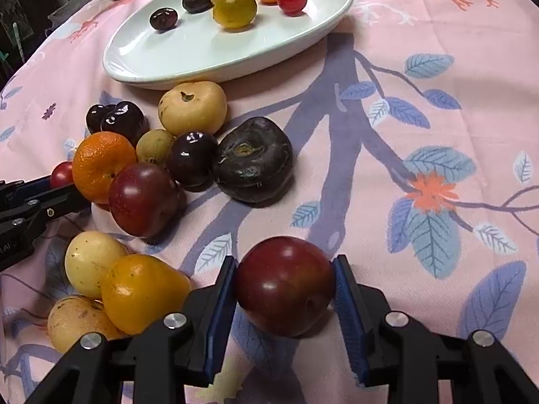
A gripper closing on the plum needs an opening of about 0.038m.
